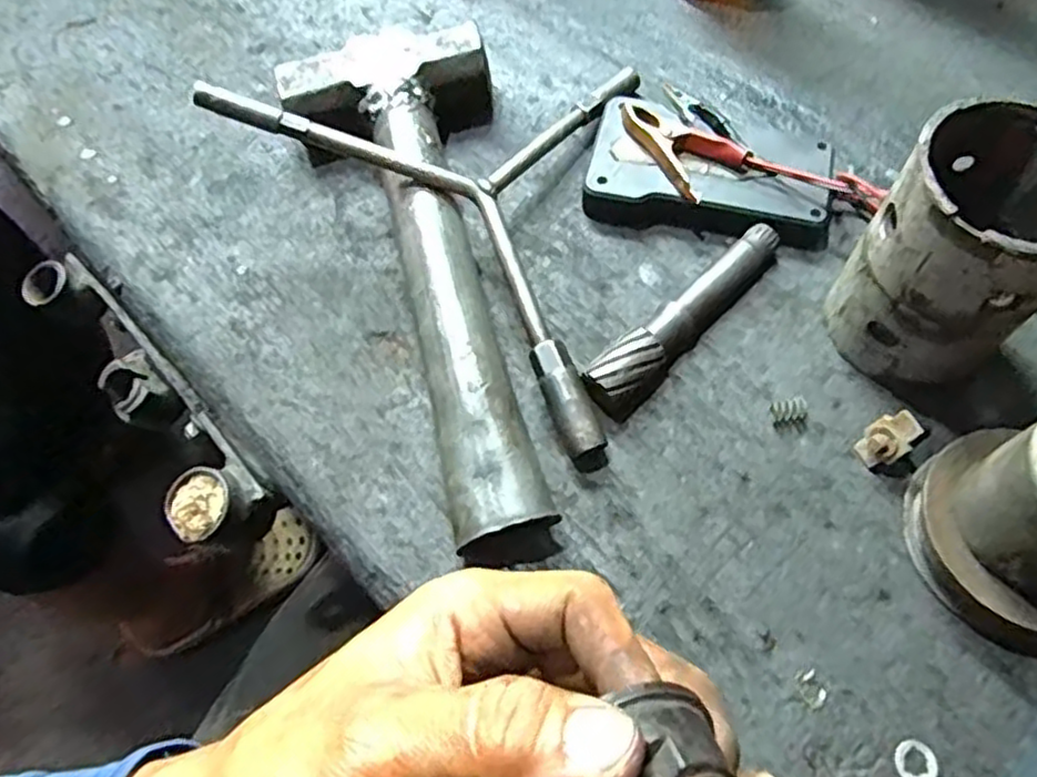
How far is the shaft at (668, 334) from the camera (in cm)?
33.1
